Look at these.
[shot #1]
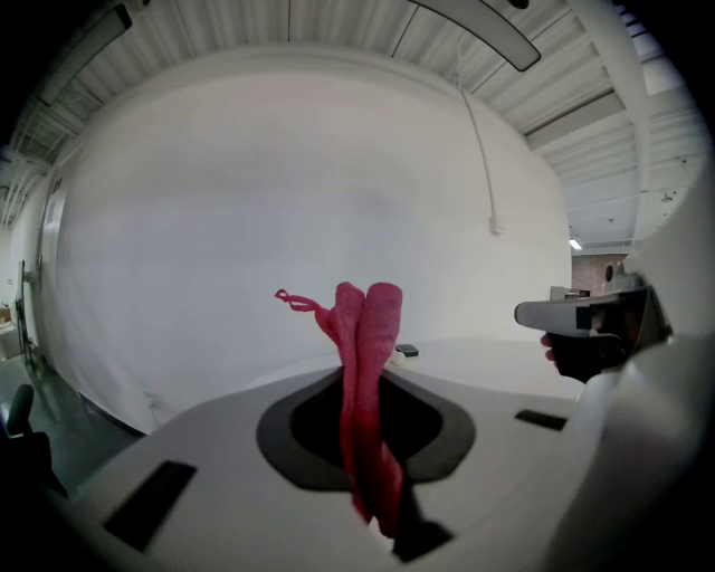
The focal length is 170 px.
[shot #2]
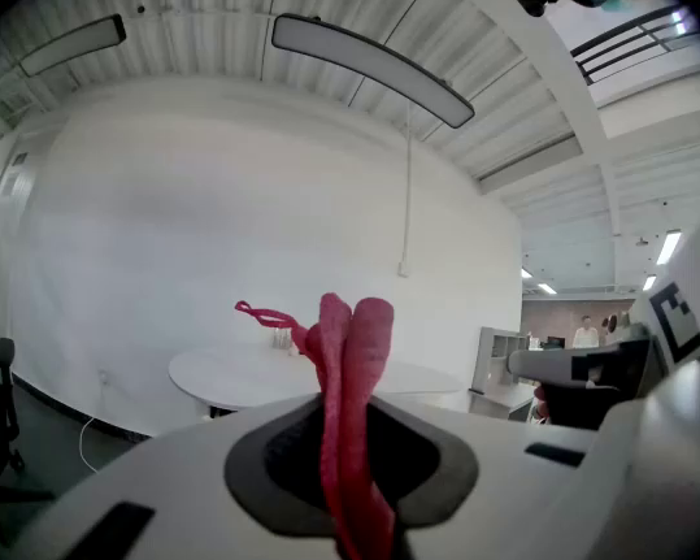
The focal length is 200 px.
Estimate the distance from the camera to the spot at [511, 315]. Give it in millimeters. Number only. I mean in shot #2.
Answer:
1692
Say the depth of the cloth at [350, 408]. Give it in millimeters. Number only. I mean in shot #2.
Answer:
74
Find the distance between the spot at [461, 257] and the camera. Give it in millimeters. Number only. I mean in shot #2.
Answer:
1441
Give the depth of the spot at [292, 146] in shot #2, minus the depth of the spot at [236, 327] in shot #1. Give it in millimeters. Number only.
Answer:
562
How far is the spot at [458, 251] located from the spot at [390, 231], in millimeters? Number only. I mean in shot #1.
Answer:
332
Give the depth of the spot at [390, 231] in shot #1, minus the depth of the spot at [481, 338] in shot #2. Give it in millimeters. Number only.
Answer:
-865
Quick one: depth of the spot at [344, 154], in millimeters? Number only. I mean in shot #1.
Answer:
511
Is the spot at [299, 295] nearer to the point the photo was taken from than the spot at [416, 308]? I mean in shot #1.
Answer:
yes
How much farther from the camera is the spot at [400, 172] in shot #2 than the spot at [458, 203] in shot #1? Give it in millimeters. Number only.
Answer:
655
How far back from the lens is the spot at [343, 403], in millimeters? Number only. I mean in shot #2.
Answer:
75
